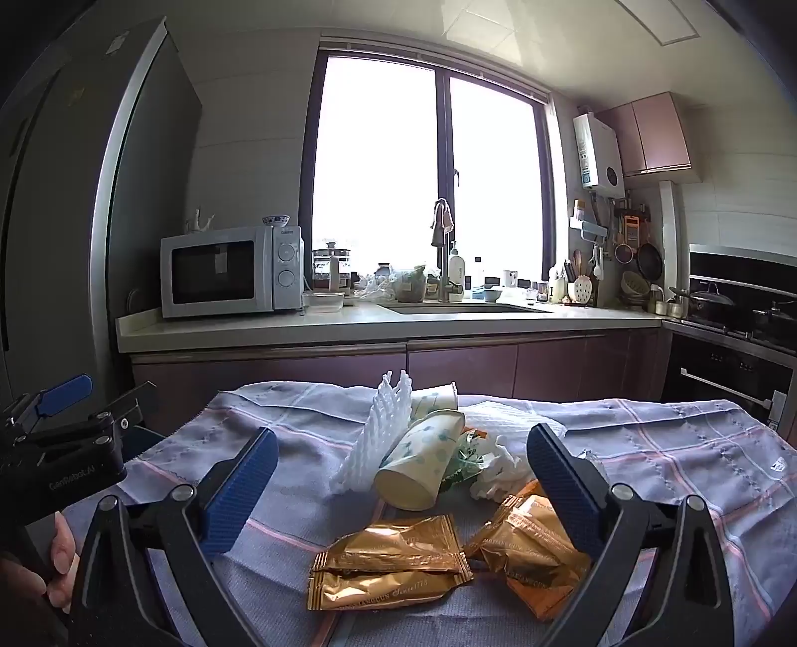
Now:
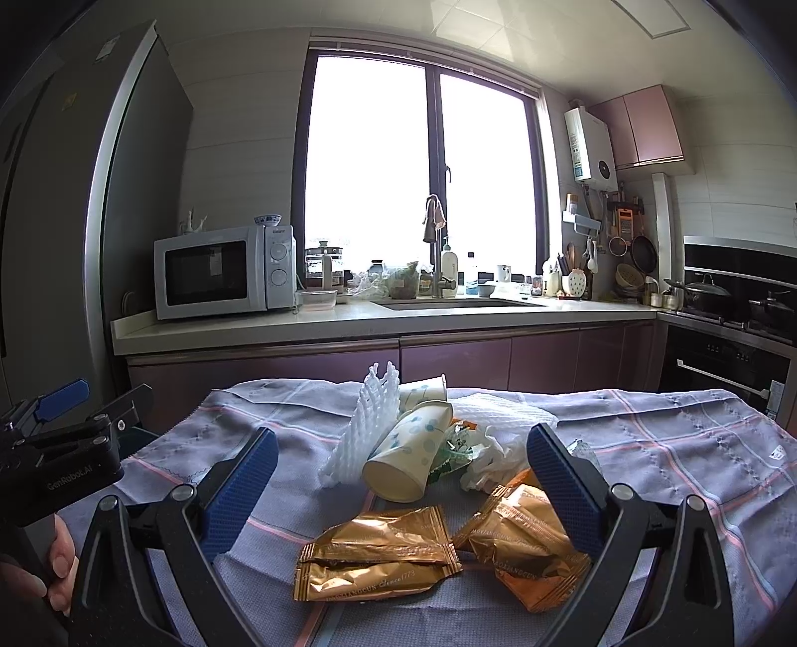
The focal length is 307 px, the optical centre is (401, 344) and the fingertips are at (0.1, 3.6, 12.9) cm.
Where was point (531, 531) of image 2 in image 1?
[543, 541]
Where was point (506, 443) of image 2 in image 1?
[516, 452]
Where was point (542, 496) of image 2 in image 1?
[551, 506]
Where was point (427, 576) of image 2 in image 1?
[439, 584]
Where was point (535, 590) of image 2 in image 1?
[544, 598]
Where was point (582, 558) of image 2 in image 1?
[585, 562]
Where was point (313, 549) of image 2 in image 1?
[326, 558]
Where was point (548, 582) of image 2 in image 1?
[557, 591]
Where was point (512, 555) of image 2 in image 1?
[523, 565]
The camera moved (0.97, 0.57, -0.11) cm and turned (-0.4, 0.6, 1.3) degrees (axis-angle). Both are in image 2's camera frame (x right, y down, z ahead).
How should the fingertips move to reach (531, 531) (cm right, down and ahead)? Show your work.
Match in image 1: (543, 541)
Lens distortion: too large to triangulate
Depth by eye ≈ 15.2 cm
Right of the camera ≈ 8.1 cm
Down from the camera ≈ 11.6 cm
From the fingertips = (right, down, depth) - fingertips = (8.1, 11.6, 15.2) - (0.1, 3.6, 12.9) = (8.0, 8.0, 2.3) cm
Between the fingers? no
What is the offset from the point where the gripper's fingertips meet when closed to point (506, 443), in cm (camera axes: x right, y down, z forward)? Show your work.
Match in image 1: (516, 452)
Lens distortion: small
Corrected for the turn = (516, 452) rotated by (0.4, -0.6, -1.3) degrees = (514, 447)
Disparity in x = 514 - 506 = 8 px, too small to triangulate
Depth by eye ≈ 26.4 cm
Right of the camera ≈ 9.9 cm
Down from the camera ≈ 9.2 cm
From the fingertips = (right, down, depth) - fingertips = (9.9, 9.2, 26.4) - (0.1, 3.6, 12.9) = (9.8, 5.6, 13.5) cm
Between the fingers? no
